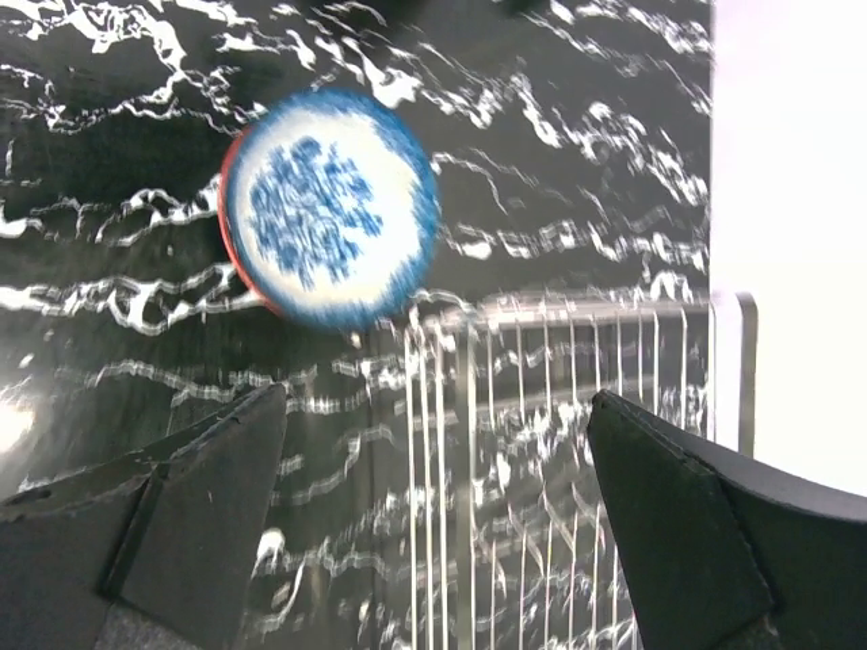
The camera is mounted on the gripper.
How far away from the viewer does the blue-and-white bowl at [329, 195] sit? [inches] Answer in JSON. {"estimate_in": 12}
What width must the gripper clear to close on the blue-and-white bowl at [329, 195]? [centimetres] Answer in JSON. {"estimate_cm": 12}
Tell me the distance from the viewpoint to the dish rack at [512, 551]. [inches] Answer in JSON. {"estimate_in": 18}
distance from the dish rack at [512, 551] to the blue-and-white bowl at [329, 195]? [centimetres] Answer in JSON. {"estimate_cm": 33}
